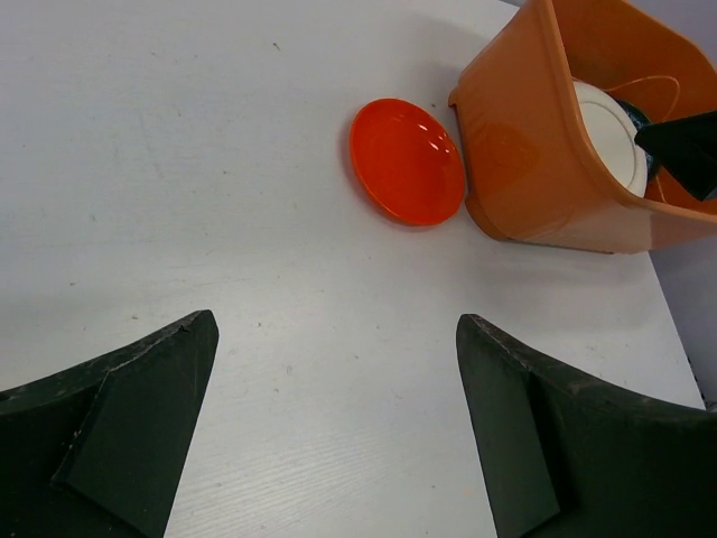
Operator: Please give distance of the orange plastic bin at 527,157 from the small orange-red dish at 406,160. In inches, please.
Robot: 5
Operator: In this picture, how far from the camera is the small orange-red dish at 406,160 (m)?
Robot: 0.49
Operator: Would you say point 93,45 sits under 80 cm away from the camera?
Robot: yes
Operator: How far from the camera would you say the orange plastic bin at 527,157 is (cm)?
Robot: 43
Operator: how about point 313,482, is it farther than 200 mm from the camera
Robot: yes
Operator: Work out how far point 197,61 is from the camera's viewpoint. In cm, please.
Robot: 40
